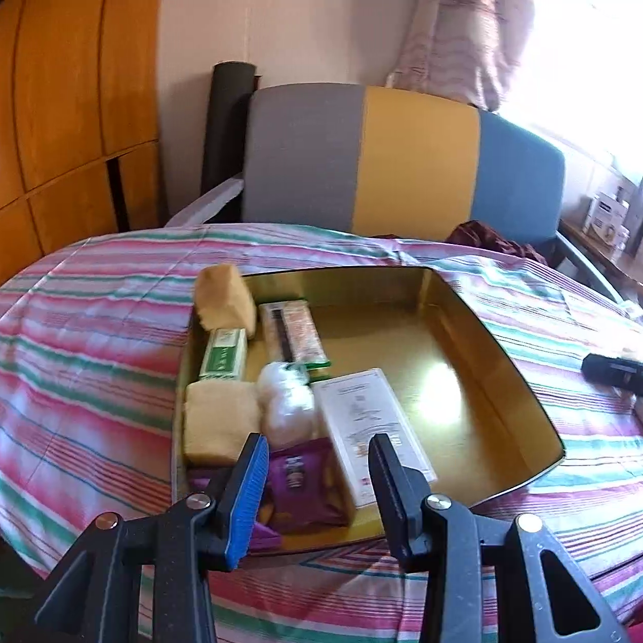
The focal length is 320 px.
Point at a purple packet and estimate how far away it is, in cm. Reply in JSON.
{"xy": [297, 484], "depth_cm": 18.5}
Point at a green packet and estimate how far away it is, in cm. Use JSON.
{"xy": [222, 355], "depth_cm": 26.9}
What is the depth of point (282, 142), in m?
0.840
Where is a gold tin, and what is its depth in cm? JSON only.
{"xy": [504, 359], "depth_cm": 25.3}
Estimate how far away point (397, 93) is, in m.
0.711
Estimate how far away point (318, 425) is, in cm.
21.7
